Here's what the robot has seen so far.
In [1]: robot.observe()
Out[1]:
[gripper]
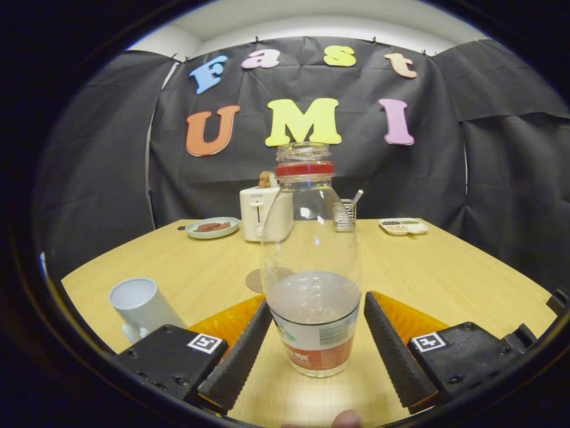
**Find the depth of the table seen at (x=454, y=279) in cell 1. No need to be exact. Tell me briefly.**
Around 9 inches.

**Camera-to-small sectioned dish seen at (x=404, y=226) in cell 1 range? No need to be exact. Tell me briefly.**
Approximately 21 inches.

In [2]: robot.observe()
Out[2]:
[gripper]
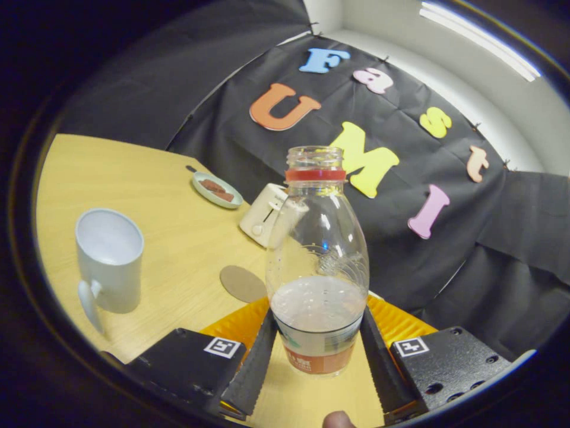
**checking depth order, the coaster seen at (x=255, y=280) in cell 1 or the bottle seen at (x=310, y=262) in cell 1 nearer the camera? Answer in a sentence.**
The bottle is closest.

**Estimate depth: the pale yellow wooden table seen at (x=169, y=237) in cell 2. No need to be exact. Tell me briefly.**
Close to 13 inches.

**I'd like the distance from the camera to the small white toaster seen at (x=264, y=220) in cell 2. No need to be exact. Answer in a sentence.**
It's 19 inches away.

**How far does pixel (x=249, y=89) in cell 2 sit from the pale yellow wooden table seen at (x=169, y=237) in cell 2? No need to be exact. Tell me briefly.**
roughly 40 inches

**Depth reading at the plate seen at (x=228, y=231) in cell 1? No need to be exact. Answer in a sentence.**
The camera is 24 inches from the plate seen at (x=228, y=231) in cell 1.

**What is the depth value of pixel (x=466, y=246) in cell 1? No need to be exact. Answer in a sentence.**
The depth is 13 inches.

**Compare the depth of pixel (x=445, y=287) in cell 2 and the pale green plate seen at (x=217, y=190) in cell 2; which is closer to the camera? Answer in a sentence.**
The pale green plate seen at (x=217, y=190) in cell 2 is the nearer one.

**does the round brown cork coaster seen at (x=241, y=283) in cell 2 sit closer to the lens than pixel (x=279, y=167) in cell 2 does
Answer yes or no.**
Yes.

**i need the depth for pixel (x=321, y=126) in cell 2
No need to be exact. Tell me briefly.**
32 inches or so.

